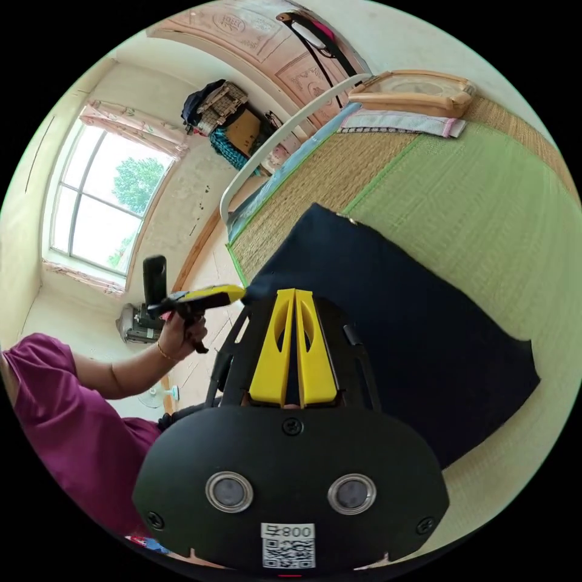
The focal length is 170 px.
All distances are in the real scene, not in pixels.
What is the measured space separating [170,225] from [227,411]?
3.689 meters

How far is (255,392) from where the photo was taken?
6.0 centimetres

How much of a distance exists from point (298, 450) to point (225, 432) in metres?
0.023

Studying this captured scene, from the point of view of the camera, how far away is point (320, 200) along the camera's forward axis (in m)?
0.445

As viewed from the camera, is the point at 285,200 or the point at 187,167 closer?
the point at 285,200

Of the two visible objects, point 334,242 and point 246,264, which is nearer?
point 334,242

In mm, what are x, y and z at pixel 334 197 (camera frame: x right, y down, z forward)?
(111, -272, 415)

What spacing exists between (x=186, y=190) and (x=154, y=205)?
25.63 inches

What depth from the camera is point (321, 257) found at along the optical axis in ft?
1.094

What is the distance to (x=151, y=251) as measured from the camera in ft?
8.724

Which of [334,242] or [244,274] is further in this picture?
[244,274]

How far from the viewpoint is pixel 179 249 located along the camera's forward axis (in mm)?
2960

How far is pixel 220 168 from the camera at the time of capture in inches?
91.56

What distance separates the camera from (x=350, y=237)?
0.303 meters

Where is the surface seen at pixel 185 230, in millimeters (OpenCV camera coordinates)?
(-2107, -1290, 2774)

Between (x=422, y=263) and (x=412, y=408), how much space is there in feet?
0.796

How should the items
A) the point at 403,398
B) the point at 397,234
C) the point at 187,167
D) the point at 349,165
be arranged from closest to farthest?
the point at 403,398 → the point at 397,234 → the point at 349,165 → the point at 187,167

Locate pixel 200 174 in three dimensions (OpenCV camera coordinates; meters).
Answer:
(-1.614, -2.095, 2.241)

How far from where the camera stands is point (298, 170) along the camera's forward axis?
555 millimetres

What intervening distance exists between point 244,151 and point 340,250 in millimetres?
2372

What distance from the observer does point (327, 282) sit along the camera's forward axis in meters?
0.309

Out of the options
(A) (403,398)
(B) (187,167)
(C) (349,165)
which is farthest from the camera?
(B) (187,167)

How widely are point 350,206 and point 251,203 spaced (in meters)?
0.481
